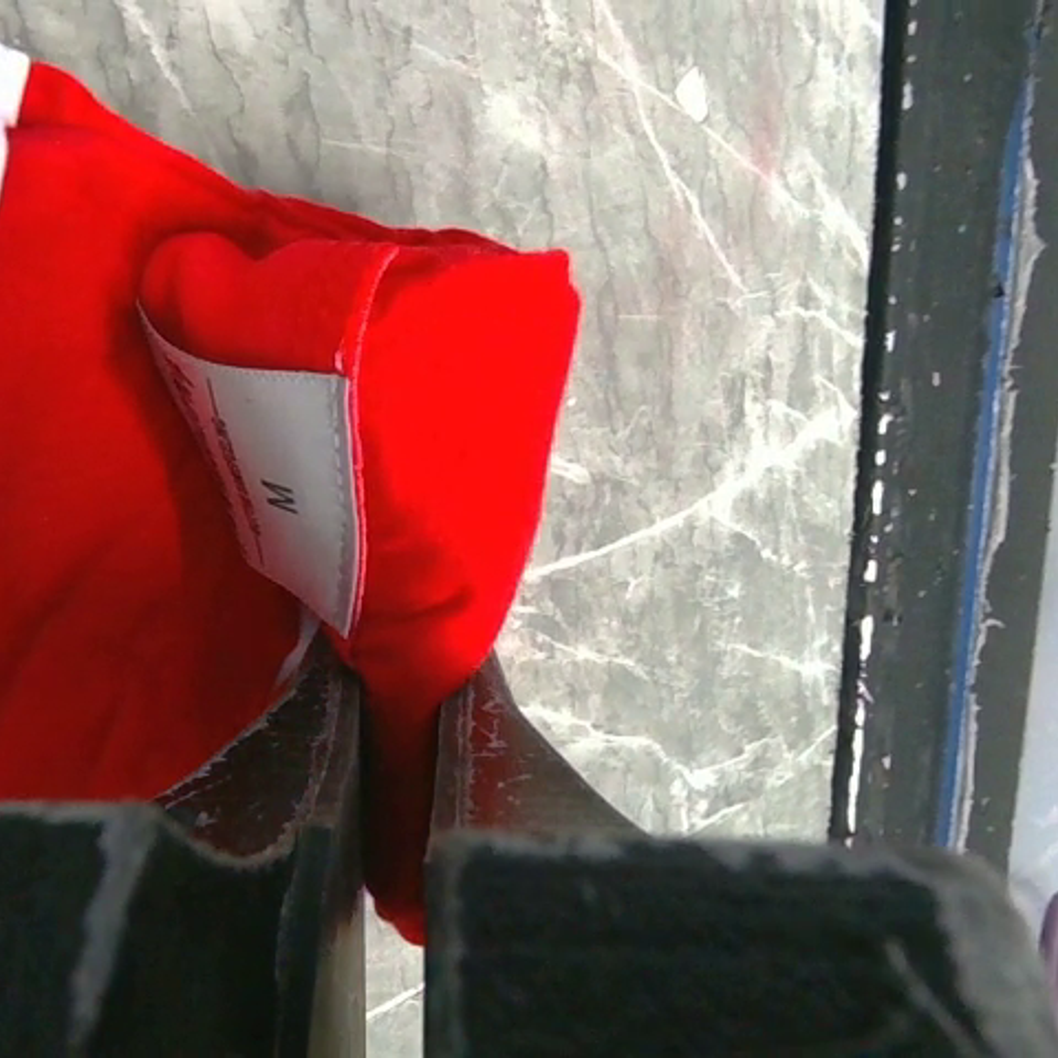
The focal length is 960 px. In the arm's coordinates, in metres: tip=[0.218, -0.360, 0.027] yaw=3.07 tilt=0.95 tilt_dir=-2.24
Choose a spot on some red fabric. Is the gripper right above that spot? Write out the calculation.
Red fabric: pixel (45, 644)
Spot straight below the gripper: (360, 624)
Offset right in the picture ~ -0.056 m
Offset up in the picture ~ 0.009 m (measured in the arm's xy plane; from this camera angle, the point appears below the landing spot)
Picture right, in the arm's axes = (cos(yaw), sin(yaw)) = (cos(3.07), sin(3.07)) = (-0.997, 0.072)
Picture up, in the arm's axes = (-sin(yaw), cos(yaw)) = (-0.072, -0.997)
Move = offset right * picture right + offset up * picture up = -0.056 * (-0.997, 0.072) + 0.009 * (-0.072, -0.997) = (0.055, -0.013) m
Target = tip + move = (0.218, -0.360) + (0.055, -0.013) = (0.273, -0.373) m
Distance to move = sqrt(0.055**2 + (-0.013)**2) = 0.057 m
Lined up (within 0.02 m)? 0.057 >= 0.02, so no
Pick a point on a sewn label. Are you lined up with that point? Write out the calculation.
Sewn label: pixel (272, 417)
Spot straight below the gripper: (360, 624)
Offset right in the picture ~ -0.038 m
Offset up in the picture ~ 0.036 m
Picture right, in the arm's axes = (cos(yaw), sin(yaw)) = (cos(3.07), sin(3.07)) = (-0.997, 0.072)
Picture up, in the arm's axes = (-sin(yaw), cos(yaw)) = (-0.072, -0.997)
Move = offset right * picture right + offset up * picture up = -0.038 * (-0.997, 0.072) + 0.036 * (-0.072, -0.997) = (0.035, -0.039) m
Target = tip + move = (0.218, -0.360) + (0.035, -0.039) = (0.253, -0.399) m
Distance to move = sqrt(0.035**2 + (-0.039)**2) = 0.052 m
Lined up (within 0.02 m)? 0.052 >= 0.02, so no
